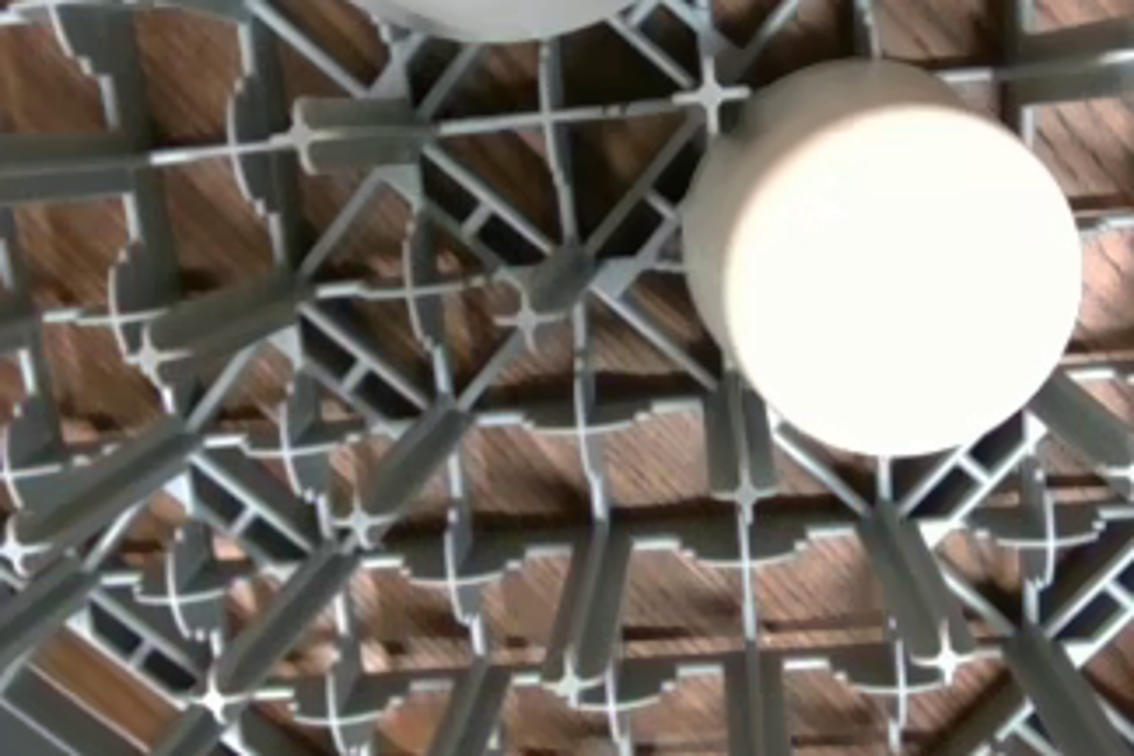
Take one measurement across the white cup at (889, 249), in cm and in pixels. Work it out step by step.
True size ≈ 5.5 cm
Opposite edges: (771, 400), (992, 119)
Size in the image = sqrt((992 - 771)^2 + (400 - 119)^2) = 357 px
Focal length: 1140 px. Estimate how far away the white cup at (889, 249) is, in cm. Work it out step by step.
Depth = focal length * true size / size in the image = 1140 * 5.5 / 357 = 17.6 cm
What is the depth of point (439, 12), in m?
0.22
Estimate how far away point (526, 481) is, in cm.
30.9
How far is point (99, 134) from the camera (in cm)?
27.4
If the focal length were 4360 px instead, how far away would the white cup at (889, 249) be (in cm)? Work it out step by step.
Depth = focal length * true size / size in the image = 4360 * 5.5 / 357 = 67.2 cm
